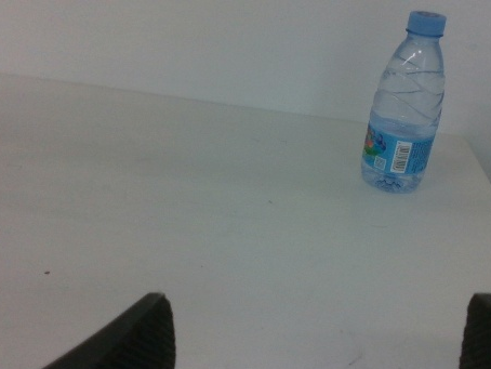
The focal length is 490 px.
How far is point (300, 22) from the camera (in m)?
0.58
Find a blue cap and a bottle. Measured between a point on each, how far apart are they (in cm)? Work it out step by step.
Blue cap: pixel (427, 22), depth ≈ 42.0 cm
Bottle: pixel (408, 101), depth ≈ 44.4 cm
Offset across the image ≈ 6.4 cm
Depth offset = 44.4 − 42.0 = 2.4 cm
Total distance = √(offset across the image² + depth offset²) = √(6.4² + 2.4²) = 6.8 cm
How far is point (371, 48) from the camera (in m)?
0.59
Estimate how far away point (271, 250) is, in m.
0.39
